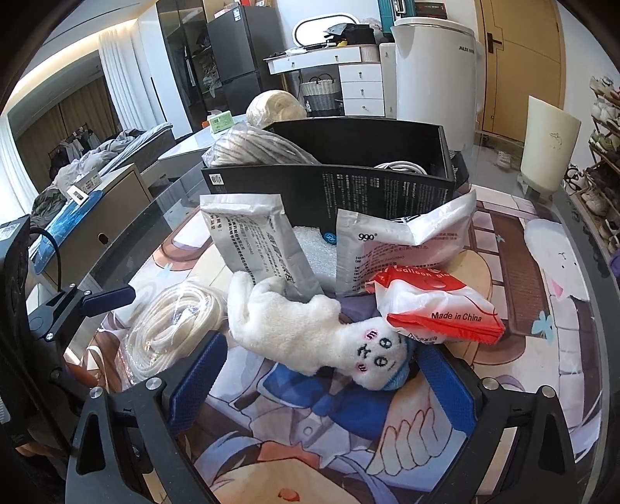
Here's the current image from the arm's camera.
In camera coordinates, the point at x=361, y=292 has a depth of 5.7in.
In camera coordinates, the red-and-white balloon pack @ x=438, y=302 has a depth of 3.3in.
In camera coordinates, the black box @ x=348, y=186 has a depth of 4.8in.
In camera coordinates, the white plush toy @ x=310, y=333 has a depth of 3.9in.
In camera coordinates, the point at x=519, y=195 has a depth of 8.3in.
